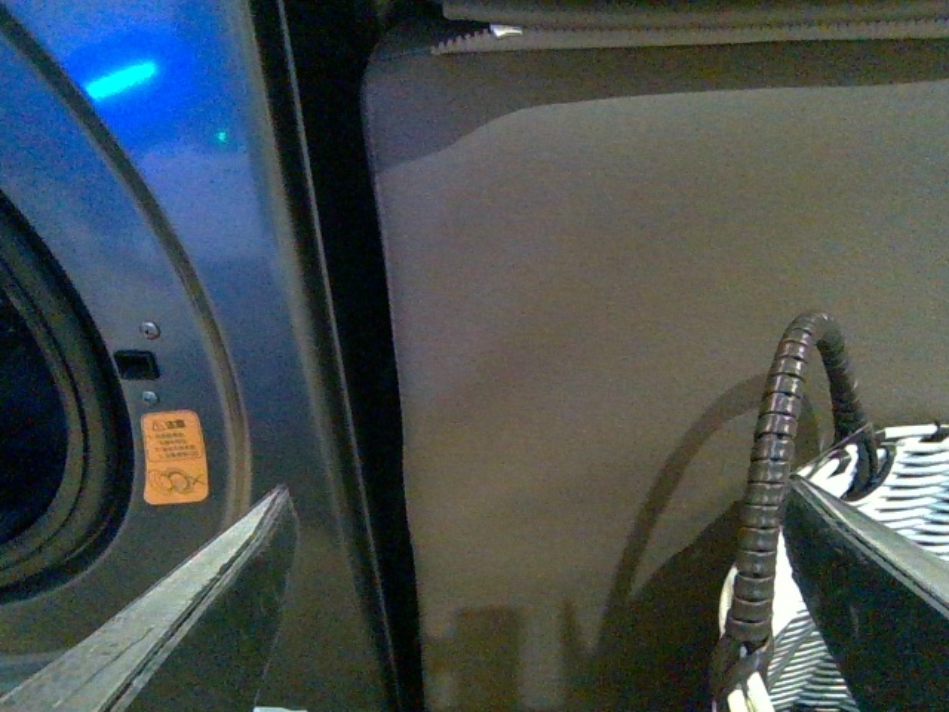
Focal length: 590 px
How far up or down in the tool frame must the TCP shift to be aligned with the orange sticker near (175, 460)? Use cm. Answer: down by 12.9 cm
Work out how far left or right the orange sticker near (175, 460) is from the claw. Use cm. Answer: left by 16.5 cm
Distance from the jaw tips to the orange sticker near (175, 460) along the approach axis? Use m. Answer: 0.164 m
